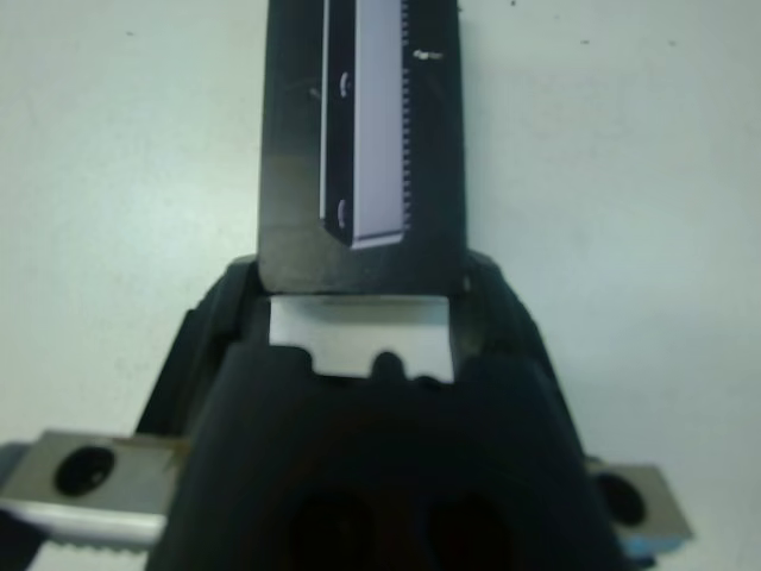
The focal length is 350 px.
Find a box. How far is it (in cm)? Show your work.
Location: (363, 193)
Edges: (262, 147), (463, 147)
Size in the image = 463 - 262 = 201 px
Physical size: about 5.7 cm
Distance from the camera = focal length * physical size / size in the image = 350 * 5.7 / 201 = 9.9 cm
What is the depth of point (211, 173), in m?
0.13
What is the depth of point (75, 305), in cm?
12.4
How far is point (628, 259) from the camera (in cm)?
12.6
